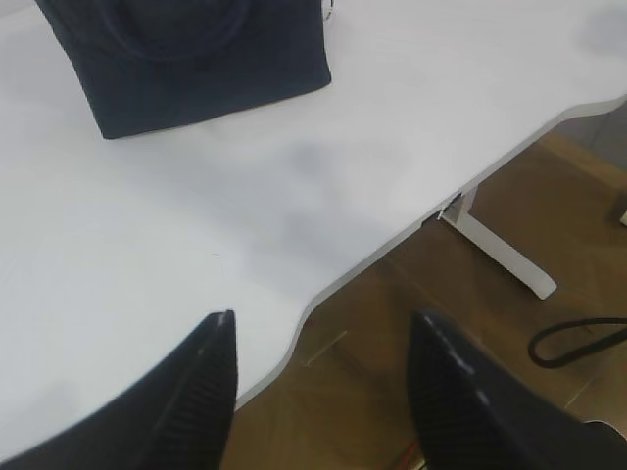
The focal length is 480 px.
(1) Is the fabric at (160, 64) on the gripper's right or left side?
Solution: left
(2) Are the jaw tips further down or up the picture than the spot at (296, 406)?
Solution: up
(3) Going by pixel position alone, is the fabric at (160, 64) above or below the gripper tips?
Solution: above
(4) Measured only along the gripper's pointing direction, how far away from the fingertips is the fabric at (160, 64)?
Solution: 30.6 cm
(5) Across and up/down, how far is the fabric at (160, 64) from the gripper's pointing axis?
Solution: left by 12.7 cm, up by 4.9 cm
